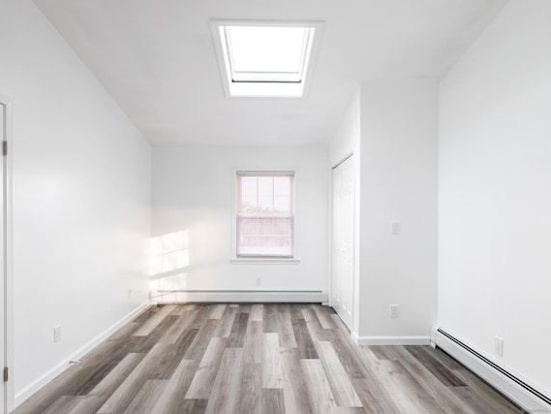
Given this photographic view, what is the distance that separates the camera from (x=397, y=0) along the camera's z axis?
2677 mm

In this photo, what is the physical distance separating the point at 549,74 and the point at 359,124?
1.59m

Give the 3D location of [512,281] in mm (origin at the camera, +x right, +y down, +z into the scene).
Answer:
(1694, 533, 2605)

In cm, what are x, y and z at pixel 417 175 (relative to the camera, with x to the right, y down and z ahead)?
(143, -32, 363)

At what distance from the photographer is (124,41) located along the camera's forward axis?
3066 millimetres

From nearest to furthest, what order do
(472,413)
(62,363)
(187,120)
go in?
(472,413) → (62,363) → (187,120)

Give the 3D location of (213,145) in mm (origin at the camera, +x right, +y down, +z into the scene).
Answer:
(-930, -912, 5273)

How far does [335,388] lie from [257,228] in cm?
301

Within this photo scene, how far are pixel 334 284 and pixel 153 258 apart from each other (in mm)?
2670

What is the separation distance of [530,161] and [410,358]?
6.30ft

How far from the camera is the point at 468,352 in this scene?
301 cm

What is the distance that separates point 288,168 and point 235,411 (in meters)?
3.61

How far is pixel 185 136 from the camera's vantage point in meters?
4.94

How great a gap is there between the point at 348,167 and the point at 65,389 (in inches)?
136

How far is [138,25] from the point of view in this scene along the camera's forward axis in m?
2.90

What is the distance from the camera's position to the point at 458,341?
3.16 m

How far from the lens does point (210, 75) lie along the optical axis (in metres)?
3.61

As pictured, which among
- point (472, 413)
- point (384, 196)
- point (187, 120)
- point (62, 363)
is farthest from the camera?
point (187, 120)

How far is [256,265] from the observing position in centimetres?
529

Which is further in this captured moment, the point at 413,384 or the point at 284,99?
the point at 284,99

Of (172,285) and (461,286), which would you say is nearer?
(461,286)

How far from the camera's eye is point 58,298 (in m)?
2.84

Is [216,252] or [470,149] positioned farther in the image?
[216,252]
